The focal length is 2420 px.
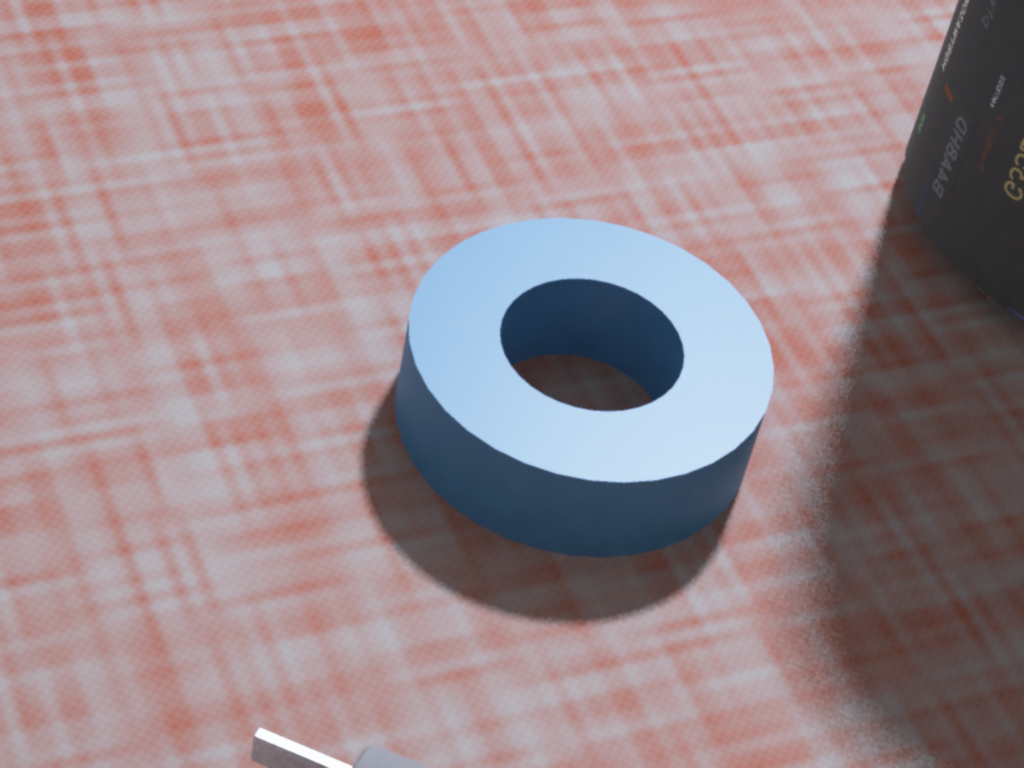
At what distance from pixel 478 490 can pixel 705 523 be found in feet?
0.13

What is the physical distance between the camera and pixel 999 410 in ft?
1.46

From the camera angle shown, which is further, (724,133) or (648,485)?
(724,133)

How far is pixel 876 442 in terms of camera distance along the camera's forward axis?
43.4 centimetres

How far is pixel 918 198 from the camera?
47.0 cm

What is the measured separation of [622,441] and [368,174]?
94 millimetres

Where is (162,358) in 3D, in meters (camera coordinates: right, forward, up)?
(-0.061, 0.422, 0.004)

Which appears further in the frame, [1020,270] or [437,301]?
[1020,270]

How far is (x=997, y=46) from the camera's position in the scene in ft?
1.43

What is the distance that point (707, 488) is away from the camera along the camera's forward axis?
1.324 feet

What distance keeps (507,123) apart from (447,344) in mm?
87

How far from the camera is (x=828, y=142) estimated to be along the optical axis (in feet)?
1.62

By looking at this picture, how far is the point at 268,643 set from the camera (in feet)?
1.25

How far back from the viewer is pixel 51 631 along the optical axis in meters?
0.38

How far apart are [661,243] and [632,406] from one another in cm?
3.0

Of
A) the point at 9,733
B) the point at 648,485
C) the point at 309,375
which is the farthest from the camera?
the point at 309,375

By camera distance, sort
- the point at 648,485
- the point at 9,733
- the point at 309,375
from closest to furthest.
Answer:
the point at 9,733 < the point at 648,485 < the point at 309,375

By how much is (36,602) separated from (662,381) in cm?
11.7

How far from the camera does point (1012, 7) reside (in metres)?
0.43

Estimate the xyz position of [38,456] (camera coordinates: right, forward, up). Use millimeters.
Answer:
(-78, 402, -12)

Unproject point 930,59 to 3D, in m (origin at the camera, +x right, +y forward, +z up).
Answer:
(0.089, 0.518, 0.069)

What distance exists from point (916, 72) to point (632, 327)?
0.395 ft
